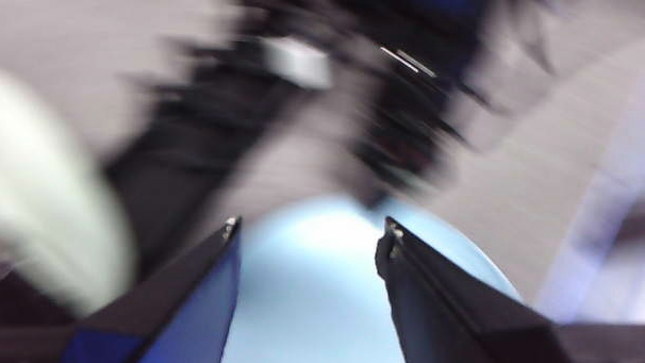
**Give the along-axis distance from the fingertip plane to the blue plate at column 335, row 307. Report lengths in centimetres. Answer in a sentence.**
Along where the gripper points, the separation between its tips and the blue plate at column 335, row 307 is 17.7 centimetres.

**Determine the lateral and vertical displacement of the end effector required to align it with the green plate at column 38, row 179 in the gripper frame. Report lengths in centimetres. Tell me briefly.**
Move 18.8 centimetres to the left and 7.3 centimetres down.

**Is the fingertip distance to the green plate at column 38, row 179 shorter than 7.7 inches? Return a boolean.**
false

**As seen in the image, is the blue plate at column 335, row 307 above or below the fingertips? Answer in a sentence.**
In the image, the blue plate at column 335, row 307 is below the fingertips.

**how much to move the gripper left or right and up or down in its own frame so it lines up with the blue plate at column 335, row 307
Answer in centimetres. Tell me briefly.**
Shift 1.6 centimetres to the right and 16.4 centimetres down.

